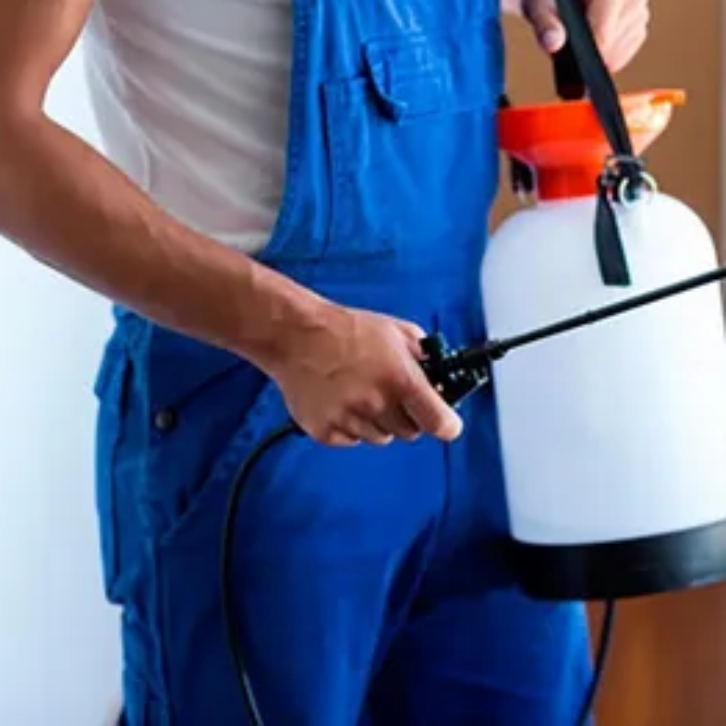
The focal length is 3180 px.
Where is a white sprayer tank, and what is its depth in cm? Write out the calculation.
Location: (611, 389)
Edge pixels: (561, 106), (638, 594)
Apparent span = sqrt((638 - 561)^2 + (594 - 106)^2) = 494 px
Real span ≈ 37.9 cm
Distance = focal length * real span / apparent span = 3180 * 37.9 / 494 = 244.0 cm
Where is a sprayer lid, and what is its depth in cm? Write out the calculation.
Location: (580, 137)
Edge pixels: (508, 153), (683, 103)
Apparent span = sqrt((683 - 508)^2 + (153 - 103)^2) = 182 px
Real span ≈ 14.0 cm
Distance = focal length * real span / apparent span = 3180 * 14.0 / 182 = 244.6 cm
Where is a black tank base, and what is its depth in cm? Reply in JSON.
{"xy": [635, 563], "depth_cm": 243.7}
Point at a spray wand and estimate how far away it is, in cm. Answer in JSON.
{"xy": [477, 356], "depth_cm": 220.8}
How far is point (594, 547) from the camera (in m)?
2.439
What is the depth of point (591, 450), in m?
2.431
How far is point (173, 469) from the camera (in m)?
2.415
